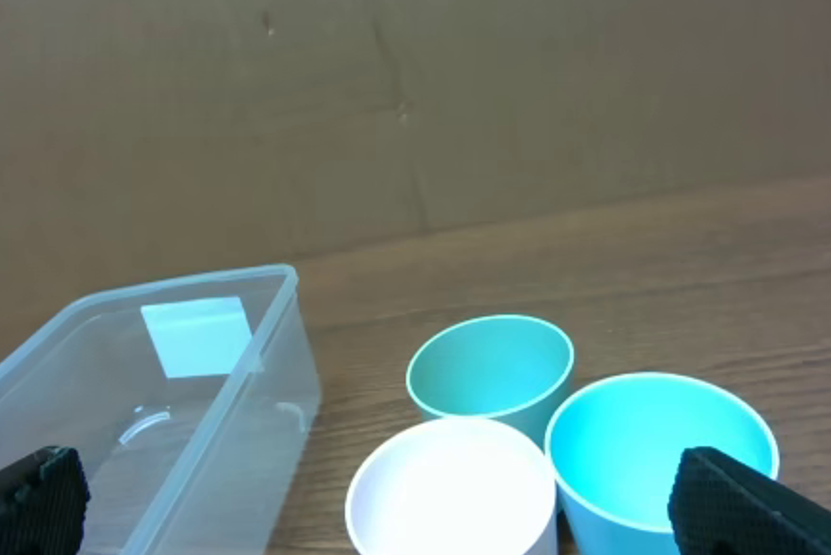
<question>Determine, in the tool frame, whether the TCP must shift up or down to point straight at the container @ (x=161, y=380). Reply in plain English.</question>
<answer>In gripper coordinates, the vertical direction toward the container @ (x=161, y=380) is down.</answer>
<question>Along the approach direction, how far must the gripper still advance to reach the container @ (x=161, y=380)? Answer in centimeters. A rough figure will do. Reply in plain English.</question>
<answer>The approach depth from the fingertips to the container @ (x=161, y=380) is about 32 cm.</answer>
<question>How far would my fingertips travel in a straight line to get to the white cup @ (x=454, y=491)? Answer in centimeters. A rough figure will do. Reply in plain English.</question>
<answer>The separation between the fingertips and the white cup @ (x=454, y=491) measures 16 cm.</answer>
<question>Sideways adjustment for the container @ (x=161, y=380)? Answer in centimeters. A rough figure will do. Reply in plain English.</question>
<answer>The side offset from the fingertips to the container @ (x=161, y=380) works out to 16 cm left.</answer>
